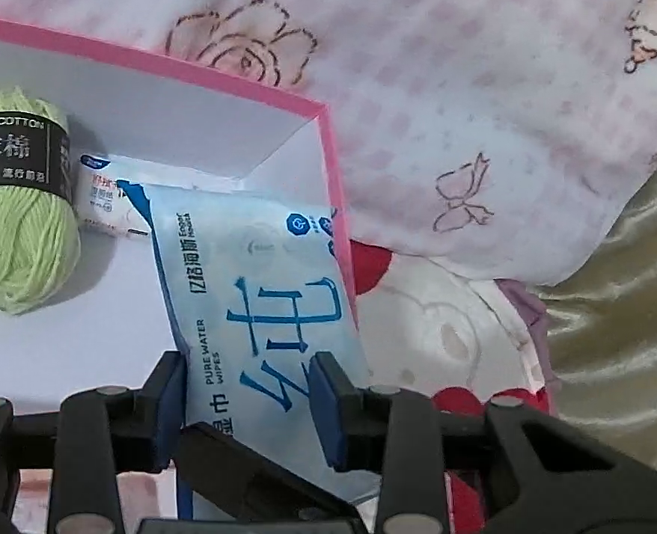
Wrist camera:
<question>delta depth the point at (93, 316) vs the point at (593, 454)? Use cm. Round it. Answer in JSON.</question>
<answer>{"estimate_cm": 23}</answer>
<question>delta depth the point at (426, 28) vs the point at (248, 238)? Use cm. Round it. Answer in JSON.</question>
<answer>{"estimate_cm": 17}</answer>
<question>delta depth the point at (454, 102) vs the point at (197, 59)? Use cm. Round it. Answer in JSON.</question>
<answer>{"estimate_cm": 8}</answer>
<question>Report the depth value at the point at (553, 476). Use cm. Round it. Answer in JSON.</question>
<answer>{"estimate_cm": 7}</answer>
<question>Estimate, in the real 3D scene, the distance from the point at (93, 316) to the point at (553, 476). Use cm. Round it. Answer in JSON.</question>
<answer>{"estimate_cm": 29}</answer>
